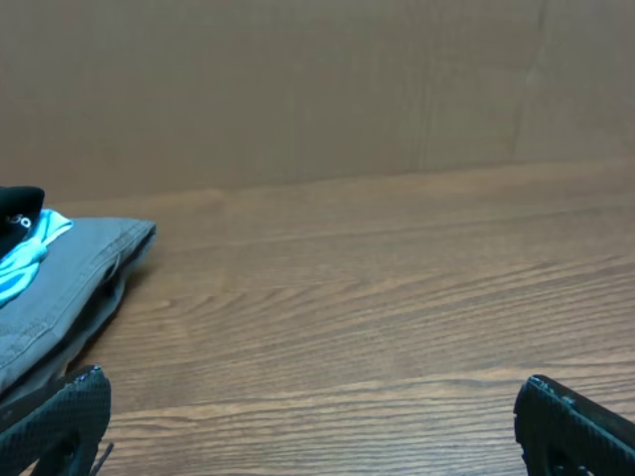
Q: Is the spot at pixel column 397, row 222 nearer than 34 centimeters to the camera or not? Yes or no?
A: No
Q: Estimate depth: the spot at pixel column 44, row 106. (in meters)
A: 0.520 meters
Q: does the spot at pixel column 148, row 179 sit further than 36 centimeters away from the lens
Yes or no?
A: Yes
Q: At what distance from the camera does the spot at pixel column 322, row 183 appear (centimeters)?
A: 60.9 centimeters
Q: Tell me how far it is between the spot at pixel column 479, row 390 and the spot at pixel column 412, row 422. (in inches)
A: 2.2 inches
